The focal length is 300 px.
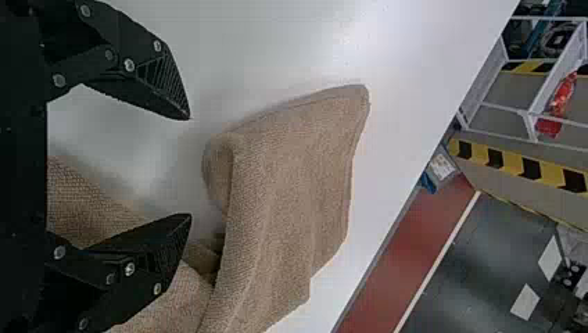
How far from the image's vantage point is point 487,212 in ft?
9.527

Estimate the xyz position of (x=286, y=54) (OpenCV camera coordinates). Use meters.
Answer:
(-0.010, -0.091, 0.247)

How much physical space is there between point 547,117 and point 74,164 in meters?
1.770

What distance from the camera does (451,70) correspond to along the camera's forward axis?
0.380 m

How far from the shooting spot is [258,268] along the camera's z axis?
0.234 metres

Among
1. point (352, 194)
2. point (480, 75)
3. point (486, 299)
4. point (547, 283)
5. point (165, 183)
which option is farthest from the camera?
point (547, 283)

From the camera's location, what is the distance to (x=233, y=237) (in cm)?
21.3

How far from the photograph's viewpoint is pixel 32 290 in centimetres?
10.0

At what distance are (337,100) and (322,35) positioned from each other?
0.188 ft

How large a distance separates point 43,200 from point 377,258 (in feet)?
6.923

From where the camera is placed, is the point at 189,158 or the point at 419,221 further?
the point at 419,221

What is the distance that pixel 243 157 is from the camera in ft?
0.699

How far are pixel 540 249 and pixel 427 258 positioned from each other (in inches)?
143.65

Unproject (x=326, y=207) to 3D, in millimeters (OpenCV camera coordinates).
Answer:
(29, 43, 311)

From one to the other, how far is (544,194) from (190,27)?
2225 millimetres

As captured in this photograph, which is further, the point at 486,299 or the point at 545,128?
the point at 486,299

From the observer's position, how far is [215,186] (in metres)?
0.225

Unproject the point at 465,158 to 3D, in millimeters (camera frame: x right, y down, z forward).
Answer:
(1095, -41, 1966)

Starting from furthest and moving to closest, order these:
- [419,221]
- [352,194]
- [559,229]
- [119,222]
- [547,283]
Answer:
[547,283] > [559,229] > [419,221] > [352,194] > [119,222]

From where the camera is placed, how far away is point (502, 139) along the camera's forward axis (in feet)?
5.844

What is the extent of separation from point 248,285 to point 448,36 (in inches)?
13.80

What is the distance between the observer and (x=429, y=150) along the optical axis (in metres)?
0.412

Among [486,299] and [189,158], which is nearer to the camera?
[189,158]
